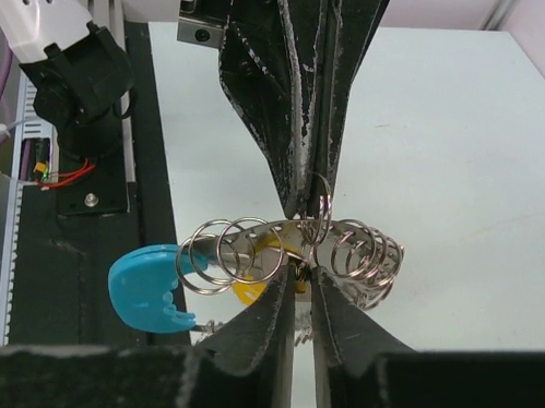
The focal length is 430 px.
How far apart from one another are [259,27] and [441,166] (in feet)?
1.651

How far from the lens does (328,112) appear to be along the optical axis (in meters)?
0.145

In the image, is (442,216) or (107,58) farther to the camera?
(442,216)

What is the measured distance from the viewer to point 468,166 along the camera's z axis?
606 millimetres

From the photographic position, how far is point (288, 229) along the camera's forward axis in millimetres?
163

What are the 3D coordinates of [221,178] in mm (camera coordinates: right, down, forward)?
(-62, -31, 537)

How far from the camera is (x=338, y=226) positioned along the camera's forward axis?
0.166 metres

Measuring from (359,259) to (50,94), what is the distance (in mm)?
369

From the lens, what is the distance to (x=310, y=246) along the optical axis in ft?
0.520

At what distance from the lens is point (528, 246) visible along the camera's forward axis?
537 millimetres

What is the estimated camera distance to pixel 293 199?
15.1 centimetres

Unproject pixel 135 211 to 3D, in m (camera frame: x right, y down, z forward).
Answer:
(-0.152, 0.009, 0.493)

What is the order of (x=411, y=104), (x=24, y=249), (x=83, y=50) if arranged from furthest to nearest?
(x=411, y=104)
(x=24, y=249)
(x=83, y=50)

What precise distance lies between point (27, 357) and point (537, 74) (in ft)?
3.070

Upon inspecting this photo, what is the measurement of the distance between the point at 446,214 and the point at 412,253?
0.287 ft

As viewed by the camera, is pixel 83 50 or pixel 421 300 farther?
pixel 421 300

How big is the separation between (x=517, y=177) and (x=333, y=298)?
61.1cm

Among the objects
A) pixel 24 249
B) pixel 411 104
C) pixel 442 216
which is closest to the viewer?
pixel 24 249

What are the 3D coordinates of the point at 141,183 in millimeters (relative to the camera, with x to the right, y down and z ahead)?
(-154, -23, 521)

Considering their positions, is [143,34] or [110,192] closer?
[110,192]

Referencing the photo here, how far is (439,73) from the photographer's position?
2.385 feet

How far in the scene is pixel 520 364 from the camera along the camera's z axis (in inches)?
1.25

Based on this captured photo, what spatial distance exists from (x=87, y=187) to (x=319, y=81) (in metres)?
0.419
